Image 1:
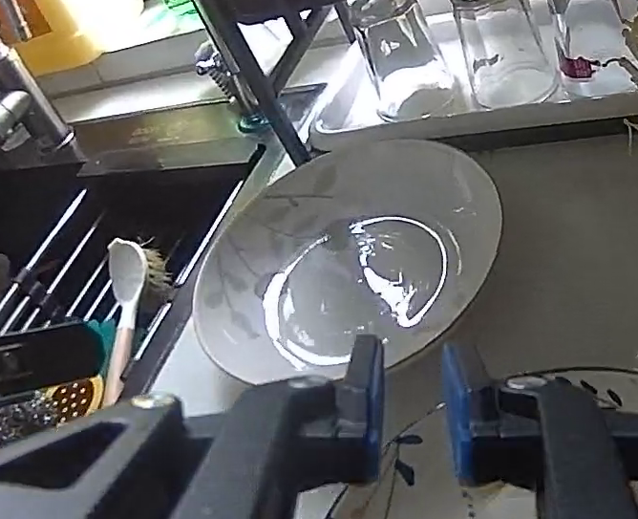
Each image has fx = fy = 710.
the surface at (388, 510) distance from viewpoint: 28 centimeters
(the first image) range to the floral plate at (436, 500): 28 centimeters
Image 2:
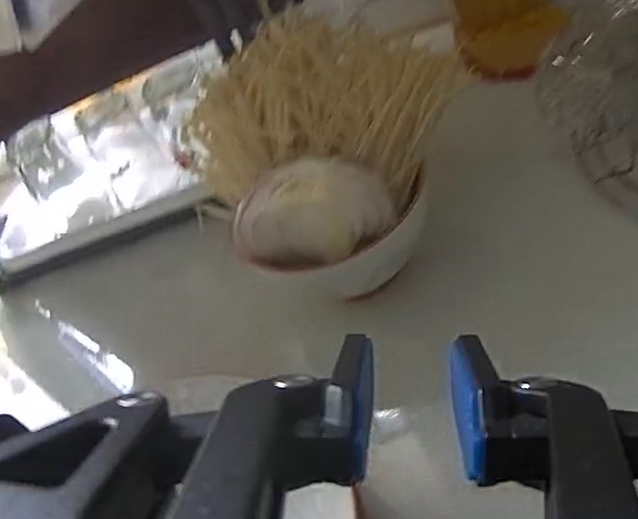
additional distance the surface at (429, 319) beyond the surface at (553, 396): 30 centimeters
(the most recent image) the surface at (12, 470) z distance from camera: 7 centimeters
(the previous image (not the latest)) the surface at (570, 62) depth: 42 centimeters
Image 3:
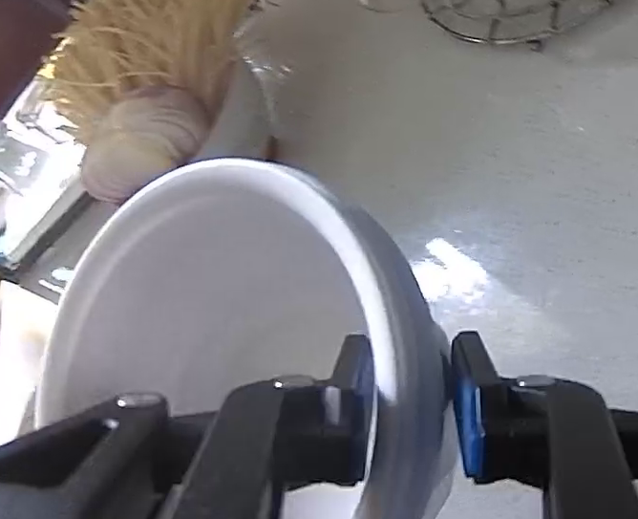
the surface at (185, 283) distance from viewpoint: 18 centimeters
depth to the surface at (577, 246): 26 centimeters
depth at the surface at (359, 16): 42 centimeters
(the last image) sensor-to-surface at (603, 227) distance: 26 centimeters
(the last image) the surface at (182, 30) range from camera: 37 centimeters
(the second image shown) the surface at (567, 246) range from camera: 39 centimeters
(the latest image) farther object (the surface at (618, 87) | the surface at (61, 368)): the surface at (618, 87)
